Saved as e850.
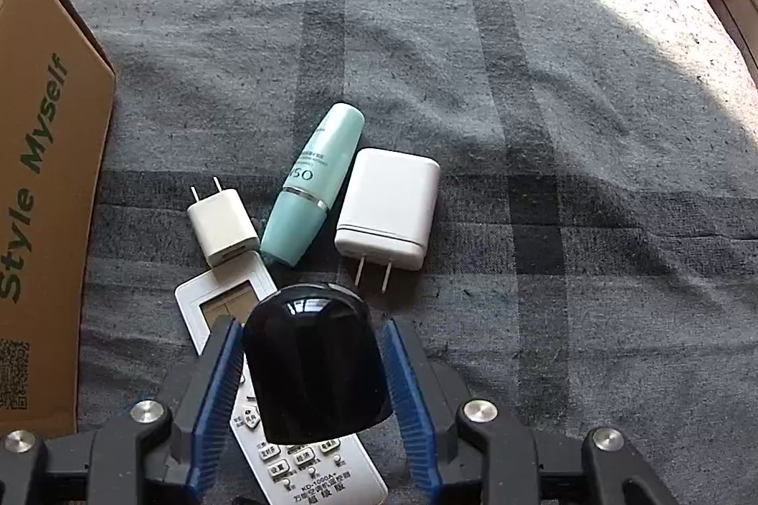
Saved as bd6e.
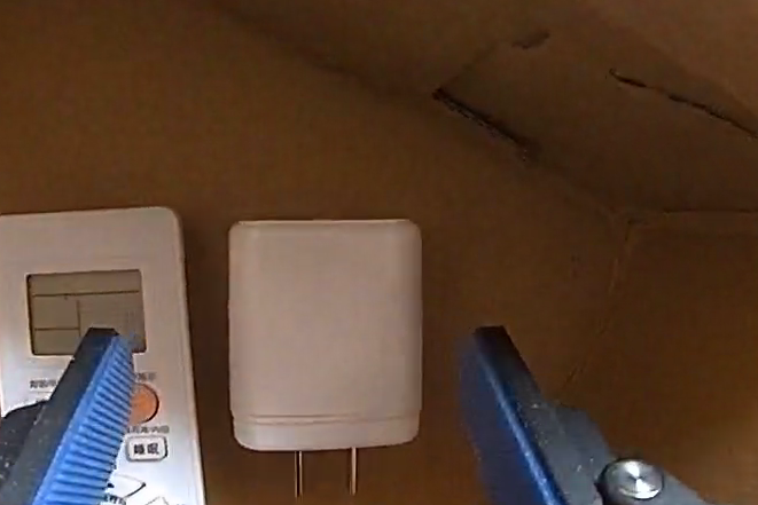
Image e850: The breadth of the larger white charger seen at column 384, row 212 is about 42 mm.
